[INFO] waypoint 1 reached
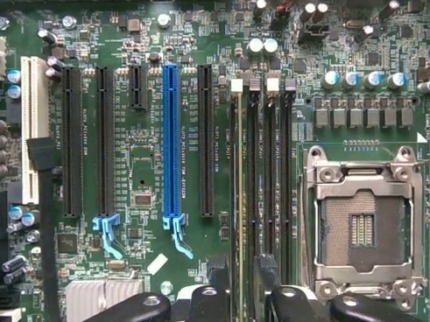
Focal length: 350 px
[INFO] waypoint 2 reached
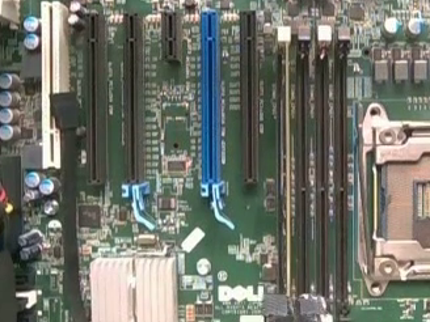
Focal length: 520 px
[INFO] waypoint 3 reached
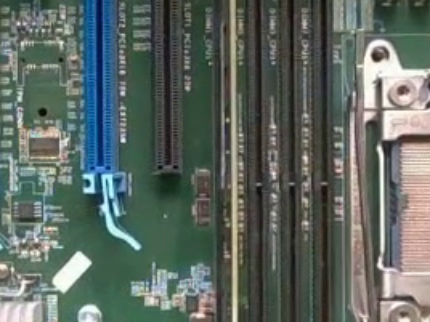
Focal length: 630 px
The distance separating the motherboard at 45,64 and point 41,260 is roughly 2.4 inches.
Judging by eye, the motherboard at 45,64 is 7.9 inches from the camera.
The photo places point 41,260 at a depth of 7.8 inches.
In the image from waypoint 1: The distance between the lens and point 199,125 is 8.2 inches.
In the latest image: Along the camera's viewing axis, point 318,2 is 7.9 inches out.
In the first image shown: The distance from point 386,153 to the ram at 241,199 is 3.7 inches.
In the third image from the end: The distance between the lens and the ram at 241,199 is 8.3 inches.
